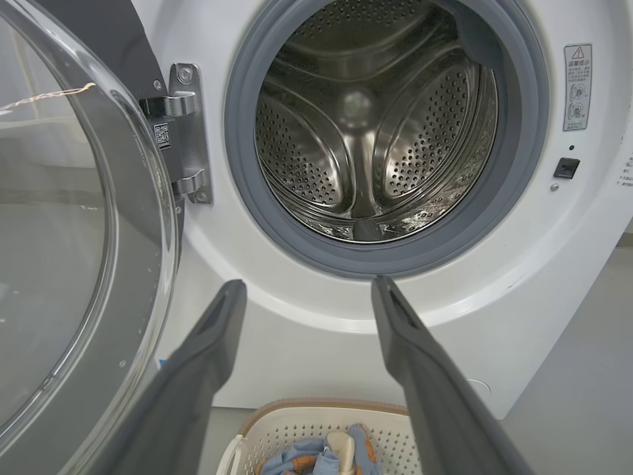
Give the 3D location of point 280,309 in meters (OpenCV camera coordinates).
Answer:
(-0.048, 0.092, 0.421)

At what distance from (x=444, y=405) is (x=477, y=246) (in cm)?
36.2

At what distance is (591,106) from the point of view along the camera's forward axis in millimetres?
301

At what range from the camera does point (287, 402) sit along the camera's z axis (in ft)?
1.419

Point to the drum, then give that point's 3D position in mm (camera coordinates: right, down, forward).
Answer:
(370, 132), at (100, -198, 615)

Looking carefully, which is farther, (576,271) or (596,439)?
(596,439)

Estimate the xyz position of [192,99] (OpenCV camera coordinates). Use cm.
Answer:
(-11.3, -12.4, 29.0)

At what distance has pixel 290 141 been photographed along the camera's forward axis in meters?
0.605

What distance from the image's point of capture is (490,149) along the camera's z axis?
36.2cm

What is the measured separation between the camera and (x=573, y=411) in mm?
583

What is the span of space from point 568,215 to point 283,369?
0.409 meters

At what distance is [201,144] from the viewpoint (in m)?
0.315

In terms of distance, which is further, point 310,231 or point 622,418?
point 622,418

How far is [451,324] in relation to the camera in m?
0.428

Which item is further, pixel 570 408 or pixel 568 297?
pixel 570 408

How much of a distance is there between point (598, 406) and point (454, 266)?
489mm

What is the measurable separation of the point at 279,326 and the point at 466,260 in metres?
0.248

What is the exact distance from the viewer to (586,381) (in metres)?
0.641
